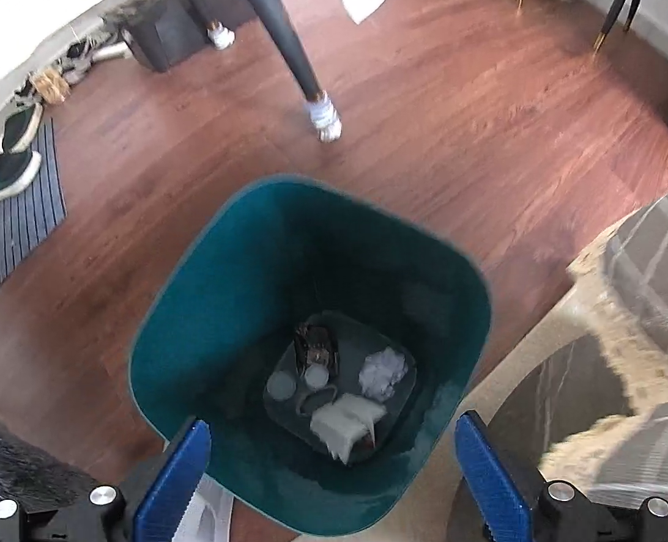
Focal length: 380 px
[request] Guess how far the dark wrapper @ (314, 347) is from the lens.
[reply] 491 mm
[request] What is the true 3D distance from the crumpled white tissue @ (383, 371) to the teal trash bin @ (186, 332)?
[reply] 260 mm
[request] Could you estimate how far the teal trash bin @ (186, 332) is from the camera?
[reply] 308 mm
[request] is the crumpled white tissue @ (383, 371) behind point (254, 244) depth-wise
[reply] yes
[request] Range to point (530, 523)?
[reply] 57 mm
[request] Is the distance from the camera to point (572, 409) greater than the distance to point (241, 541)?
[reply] no
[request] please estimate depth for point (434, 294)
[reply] 322 mm
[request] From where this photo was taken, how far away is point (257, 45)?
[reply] 867 mm
